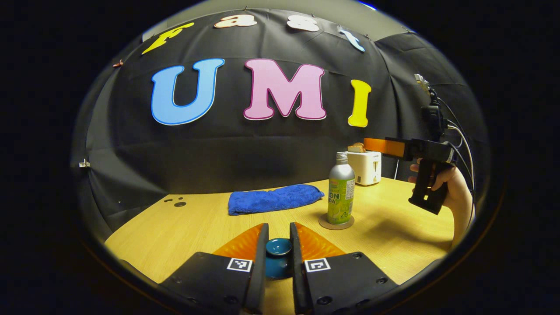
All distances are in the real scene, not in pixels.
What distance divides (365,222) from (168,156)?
2.424ft

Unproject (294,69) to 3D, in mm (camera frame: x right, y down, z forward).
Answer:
(74, -472, 503)

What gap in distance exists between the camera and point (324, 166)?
0.686 meters

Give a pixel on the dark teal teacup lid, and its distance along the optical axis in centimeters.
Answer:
(279,247), 9.9 centimeters

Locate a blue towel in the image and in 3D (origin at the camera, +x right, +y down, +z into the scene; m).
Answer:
(271,199), at (-0.022, 0.149, 0.465)

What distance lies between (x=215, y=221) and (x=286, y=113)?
522 millimetres

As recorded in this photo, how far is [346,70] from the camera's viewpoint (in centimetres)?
56.2

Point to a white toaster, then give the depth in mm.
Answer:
[367, 166], 541 mm

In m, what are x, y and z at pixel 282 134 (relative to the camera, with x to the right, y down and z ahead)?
(0.019, -0.125, 0.578)

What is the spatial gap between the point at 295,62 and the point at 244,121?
406 millimetres

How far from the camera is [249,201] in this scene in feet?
1.459

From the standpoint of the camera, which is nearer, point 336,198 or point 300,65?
point 336,198

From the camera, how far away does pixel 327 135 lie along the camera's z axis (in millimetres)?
634

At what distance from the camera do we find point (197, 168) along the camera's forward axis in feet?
1.692

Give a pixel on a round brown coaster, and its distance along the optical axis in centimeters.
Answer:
(335, 226), 29.2 centimeters

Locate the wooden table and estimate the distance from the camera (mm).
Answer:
(197, 227), 301 mm

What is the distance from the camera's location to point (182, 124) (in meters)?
0.438

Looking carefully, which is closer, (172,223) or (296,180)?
(172,223)

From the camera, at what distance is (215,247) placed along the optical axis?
22.6 cm

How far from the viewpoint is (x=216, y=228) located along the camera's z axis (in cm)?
31.5

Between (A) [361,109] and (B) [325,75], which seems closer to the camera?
(B) [325,75]

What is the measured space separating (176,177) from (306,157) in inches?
23.96
